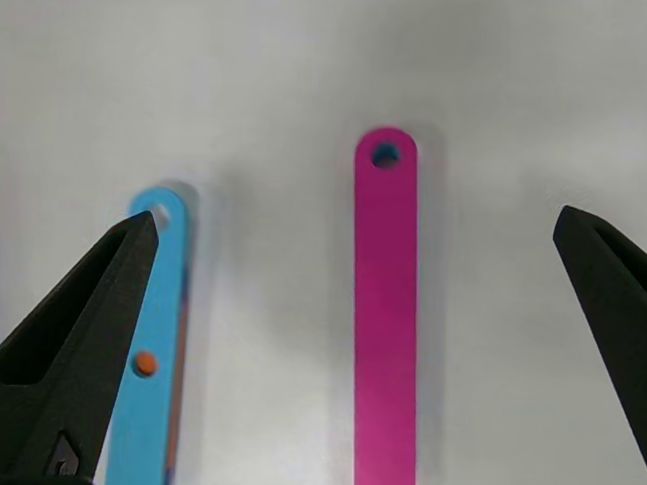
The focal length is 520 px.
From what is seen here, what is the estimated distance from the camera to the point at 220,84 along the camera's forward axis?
0.594ft

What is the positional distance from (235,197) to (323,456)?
9.5 cm

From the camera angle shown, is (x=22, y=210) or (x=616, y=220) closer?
(x=616, y=220)

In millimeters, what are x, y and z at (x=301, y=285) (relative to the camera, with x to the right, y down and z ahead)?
(-8, 15, 179)

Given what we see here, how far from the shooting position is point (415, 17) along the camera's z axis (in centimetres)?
17.4

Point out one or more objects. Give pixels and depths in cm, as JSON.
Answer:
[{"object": "lone pink strip", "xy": [385, 323], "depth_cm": 16.4}]

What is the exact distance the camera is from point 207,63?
0.18 m

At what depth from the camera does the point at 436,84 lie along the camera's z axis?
0.569 feet

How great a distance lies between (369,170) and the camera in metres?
0.16

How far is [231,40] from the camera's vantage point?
18.1 centimetres

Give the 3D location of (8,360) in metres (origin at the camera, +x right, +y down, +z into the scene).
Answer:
(-0.051, 0.019, 0.082)

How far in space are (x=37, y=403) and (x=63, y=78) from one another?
15.0cm

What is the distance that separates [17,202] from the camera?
0.622ft

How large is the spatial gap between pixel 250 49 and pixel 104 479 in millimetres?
161

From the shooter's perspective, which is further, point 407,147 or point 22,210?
point 22,210

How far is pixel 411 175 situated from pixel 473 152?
0.03m

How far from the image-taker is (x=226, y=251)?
181 millimetres
